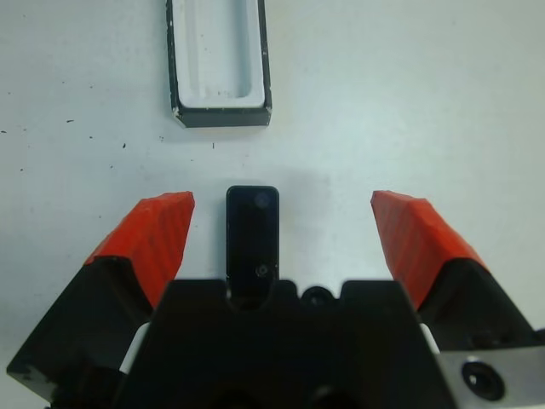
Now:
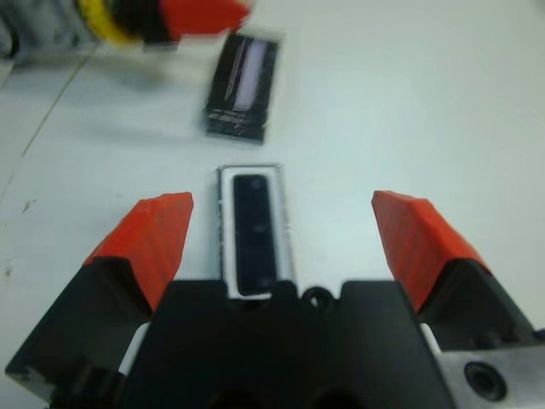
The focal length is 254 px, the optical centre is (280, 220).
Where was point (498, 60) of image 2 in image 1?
out of view
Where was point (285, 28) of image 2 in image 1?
out of view
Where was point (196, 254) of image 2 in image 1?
[144, 54]
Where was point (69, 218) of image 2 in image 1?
out of view
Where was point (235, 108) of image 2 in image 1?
out of view
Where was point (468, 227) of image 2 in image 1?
[514, 61]
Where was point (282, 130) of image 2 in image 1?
out of view
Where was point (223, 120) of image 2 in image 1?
out of view
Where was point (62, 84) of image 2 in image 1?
out of view
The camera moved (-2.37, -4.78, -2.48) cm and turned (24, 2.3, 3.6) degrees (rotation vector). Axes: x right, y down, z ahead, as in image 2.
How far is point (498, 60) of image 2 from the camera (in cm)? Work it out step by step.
Same point in image 1: out of view, so can't triangulate
Depth by eye ≈ 35.9 cm
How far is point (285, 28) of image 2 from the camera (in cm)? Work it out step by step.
Same point in image 1: out of view, so can't triangulate
Depth by eye ≈ 30.2 cm
